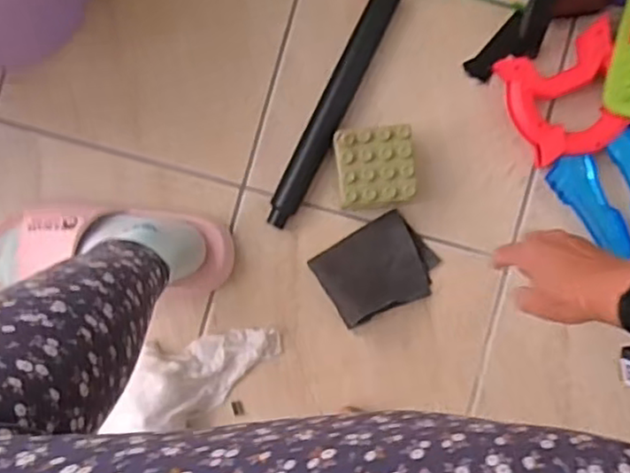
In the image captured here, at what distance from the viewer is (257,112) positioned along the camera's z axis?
74.2cm

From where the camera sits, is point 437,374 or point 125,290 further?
point 437,374

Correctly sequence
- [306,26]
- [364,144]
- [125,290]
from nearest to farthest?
[125,290] < [364,144] < [306,26]

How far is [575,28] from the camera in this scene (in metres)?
0.752

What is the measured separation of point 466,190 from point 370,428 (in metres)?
0.443

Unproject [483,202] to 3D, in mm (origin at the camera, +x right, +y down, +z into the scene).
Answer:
(186, -38, 744)

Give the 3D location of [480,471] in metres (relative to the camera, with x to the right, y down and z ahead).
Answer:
(0.076, 0.109, 0.310)

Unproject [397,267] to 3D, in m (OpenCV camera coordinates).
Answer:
(0.088, 0.033, 0.709)

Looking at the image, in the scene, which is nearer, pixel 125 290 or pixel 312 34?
pixel 125 290

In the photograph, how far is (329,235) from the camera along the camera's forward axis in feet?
2.404

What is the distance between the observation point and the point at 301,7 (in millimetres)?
747

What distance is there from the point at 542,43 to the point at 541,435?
1.753 feet

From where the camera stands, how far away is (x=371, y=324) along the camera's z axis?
0.732m

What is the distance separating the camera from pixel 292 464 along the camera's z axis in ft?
1.002

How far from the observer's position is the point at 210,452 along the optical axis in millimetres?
314

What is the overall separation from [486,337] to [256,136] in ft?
1.109

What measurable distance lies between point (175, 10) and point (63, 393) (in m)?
0.512

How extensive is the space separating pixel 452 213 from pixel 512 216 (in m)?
0.065

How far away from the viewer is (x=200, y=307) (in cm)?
73.4

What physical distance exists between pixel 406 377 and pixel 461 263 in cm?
13.9

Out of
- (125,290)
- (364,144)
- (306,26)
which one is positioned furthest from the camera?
(306,26)

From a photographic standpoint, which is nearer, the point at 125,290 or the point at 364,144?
the point at 125,290

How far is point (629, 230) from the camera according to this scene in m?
0.726
